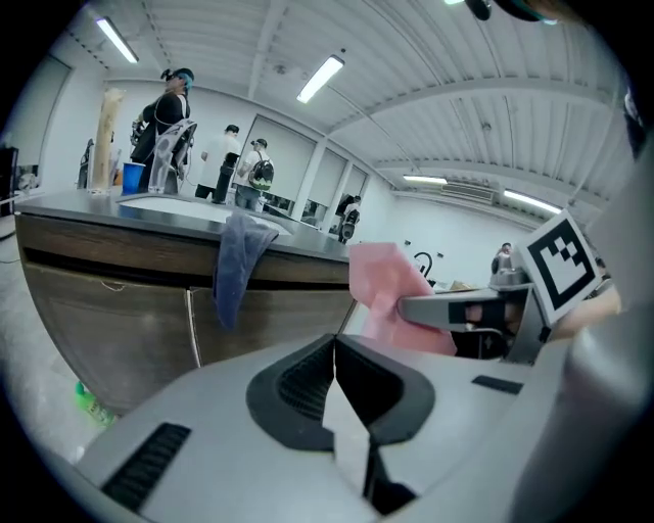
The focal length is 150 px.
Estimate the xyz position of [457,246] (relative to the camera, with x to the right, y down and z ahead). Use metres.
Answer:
(3.396, -0.405, 3.435)

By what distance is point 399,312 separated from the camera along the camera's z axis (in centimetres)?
16.6

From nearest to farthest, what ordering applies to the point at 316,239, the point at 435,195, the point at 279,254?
the point at 279,254 → the point at 316,239 → the point at 435,195

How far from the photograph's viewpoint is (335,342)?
100 mm

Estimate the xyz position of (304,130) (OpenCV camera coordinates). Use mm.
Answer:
(-614, -3155, 3019)

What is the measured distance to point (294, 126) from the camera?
2878mm

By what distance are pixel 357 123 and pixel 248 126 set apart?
2274mm

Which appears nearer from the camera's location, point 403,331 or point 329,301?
point 403,331

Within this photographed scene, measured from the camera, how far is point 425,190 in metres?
3.977

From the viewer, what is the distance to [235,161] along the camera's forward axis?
17.27 inches

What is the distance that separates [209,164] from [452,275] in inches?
216.18

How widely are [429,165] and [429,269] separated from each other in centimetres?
306.1

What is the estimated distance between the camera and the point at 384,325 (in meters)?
0.176

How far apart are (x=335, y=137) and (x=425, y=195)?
2979 millimetres

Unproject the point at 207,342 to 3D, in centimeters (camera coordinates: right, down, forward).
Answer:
(-23.6, 15.7, 23.4)

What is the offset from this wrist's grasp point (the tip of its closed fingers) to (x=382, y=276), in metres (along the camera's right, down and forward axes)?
(0.054, -0.036, 0.066)

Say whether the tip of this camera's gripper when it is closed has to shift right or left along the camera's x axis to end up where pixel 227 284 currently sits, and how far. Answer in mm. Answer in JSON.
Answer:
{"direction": "left", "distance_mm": 135}

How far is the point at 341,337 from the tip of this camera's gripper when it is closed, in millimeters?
10

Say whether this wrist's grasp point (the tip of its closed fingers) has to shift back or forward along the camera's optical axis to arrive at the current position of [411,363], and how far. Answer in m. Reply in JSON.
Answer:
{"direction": "back", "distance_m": 0.047}

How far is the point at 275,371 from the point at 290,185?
13.399 feet

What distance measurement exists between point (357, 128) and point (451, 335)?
3863 mm

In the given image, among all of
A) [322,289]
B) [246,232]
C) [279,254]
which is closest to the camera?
[246,232]

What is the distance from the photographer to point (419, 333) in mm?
150

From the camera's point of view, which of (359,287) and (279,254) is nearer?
(359,287)

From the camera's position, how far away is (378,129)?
244.6 centimetres

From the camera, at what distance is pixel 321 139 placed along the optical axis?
3269 millimetres

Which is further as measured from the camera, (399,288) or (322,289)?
(322,289)
